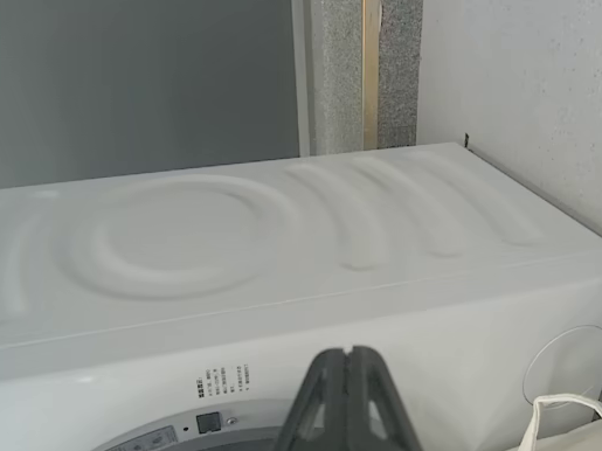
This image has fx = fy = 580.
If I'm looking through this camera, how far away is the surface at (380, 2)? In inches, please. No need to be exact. roughly 41 in
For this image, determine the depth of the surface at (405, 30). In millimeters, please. roughly 1073 mm
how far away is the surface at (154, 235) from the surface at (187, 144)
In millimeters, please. roughly 759 mm
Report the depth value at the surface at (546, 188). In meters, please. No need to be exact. roughly 0.75 m
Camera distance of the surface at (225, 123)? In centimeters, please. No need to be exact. roughly 137 cm
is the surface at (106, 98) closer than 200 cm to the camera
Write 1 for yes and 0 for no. 1
